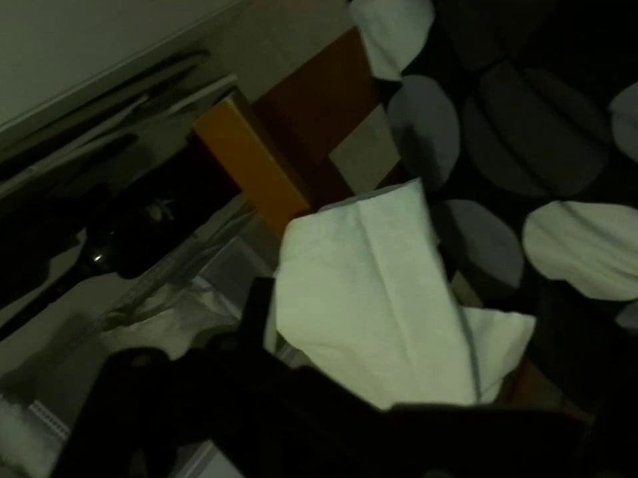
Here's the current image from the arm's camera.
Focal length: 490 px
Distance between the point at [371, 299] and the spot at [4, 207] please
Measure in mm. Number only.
1299
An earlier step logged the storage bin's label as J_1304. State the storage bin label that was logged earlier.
J_1304
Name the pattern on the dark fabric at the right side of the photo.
Large grey and white spots
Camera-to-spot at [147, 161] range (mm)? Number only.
1911
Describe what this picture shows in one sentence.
A dim, tilted view shows a crumpled pale cloth beside an orange-yellow box, a dark object with a cord and a fabric with large spots, with the dark gripper at the bottom.
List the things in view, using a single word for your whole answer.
Cloth
